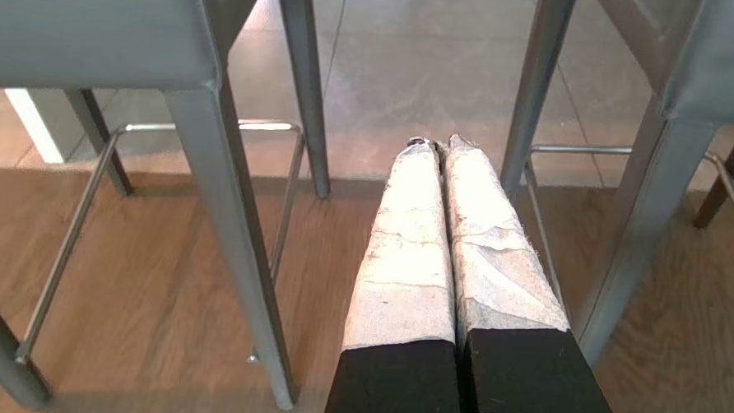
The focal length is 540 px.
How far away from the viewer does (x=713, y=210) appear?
0.948 meters

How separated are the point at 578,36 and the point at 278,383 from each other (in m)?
1.271

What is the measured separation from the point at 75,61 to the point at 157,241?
2.127 feet

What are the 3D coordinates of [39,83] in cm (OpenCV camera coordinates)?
(-22.9, -8.7, 38.0)

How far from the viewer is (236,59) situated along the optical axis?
1397 mm

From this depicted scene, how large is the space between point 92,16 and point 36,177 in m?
0.895

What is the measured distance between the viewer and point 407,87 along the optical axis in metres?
1.303

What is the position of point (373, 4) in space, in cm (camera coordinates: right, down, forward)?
(2.0, -61.9, 161.6)

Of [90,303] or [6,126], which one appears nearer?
[90,303]

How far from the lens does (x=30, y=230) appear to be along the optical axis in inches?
39.02

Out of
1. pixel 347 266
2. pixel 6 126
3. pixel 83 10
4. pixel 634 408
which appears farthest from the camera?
pixel 6 126

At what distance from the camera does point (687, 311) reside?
85.3 centimetres

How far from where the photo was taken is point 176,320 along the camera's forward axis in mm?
858

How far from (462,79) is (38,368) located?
1.052 meters

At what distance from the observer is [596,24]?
1.523 m

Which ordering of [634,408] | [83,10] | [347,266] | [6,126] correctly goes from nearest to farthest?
[83,10]
[634,408]
[347,266]
[6,126]

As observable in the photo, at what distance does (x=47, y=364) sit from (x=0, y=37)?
2.030ft

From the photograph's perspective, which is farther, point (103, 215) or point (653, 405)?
point (103, 215)

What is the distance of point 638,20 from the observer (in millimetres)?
393

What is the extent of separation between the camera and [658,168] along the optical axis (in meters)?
0.388

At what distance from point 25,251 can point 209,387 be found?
1.471 ft

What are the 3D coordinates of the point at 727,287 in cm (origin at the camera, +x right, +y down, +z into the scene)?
(61.5, 13.9, 88.4)

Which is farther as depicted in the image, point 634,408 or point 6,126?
point 6,126
